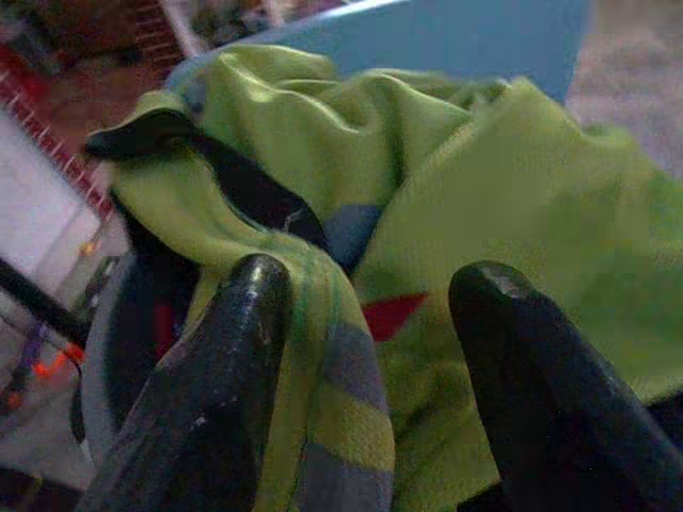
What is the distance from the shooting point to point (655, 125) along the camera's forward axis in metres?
1.109

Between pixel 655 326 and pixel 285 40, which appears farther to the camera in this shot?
pixel 285 40

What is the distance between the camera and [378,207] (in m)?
0.130

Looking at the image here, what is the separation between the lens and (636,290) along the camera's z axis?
11.7 centimetres

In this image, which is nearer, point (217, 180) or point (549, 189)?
point (549, 189)

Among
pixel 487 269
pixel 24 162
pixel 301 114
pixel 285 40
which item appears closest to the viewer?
pixel 487 269

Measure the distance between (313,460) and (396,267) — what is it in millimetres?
51

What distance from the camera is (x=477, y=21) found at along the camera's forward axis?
354 mm

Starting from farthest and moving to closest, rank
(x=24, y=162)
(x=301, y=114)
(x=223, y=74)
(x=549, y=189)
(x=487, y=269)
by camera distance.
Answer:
(x=24, y=162) → (x=223, y=74) → (x=301, y=114) → (x=549, y=189) → (x=487, y=269)

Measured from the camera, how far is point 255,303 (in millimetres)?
78

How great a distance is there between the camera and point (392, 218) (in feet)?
0.393

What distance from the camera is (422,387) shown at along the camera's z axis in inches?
4.25

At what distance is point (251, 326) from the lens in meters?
0.071

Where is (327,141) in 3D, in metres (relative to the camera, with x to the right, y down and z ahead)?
(-0.006, -0.041, 0.154)

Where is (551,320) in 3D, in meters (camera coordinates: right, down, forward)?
(0.034, 0.011, 0.072)

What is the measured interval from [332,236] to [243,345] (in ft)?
0.249

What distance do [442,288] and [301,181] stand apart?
0.219 feet

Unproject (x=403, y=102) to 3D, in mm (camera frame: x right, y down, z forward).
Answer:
(20, -53, 151)

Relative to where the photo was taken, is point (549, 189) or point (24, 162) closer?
point (549, 189)

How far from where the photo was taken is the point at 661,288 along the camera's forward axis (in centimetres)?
11.4

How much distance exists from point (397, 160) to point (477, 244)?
42 mm

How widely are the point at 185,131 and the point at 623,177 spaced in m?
0.166

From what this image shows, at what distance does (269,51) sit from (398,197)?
0.201 metres
